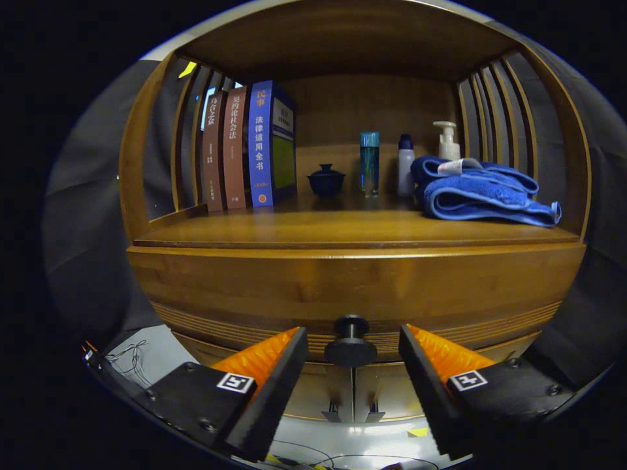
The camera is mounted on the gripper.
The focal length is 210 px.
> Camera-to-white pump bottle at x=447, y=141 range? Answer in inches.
Approximately 12.7 inches.
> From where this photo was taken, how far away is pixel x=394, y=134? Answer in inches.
Approximately 16.3 inches.
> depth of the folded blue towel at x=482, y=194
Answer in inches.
Approximately 6.5 inches.
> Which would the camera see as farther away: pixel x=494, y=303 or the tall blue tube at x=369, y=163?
The tall blue tube at x=369, y=163.
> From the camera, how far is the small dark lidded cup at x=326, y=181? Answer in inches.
Approximately 14.7 inches.
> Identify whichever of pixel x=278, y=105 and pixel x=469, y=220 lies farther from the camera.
Pixel x=278, y=105.
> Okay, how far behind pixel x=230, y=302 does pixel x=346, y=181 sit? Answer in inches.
Approximately 12.2 inches.
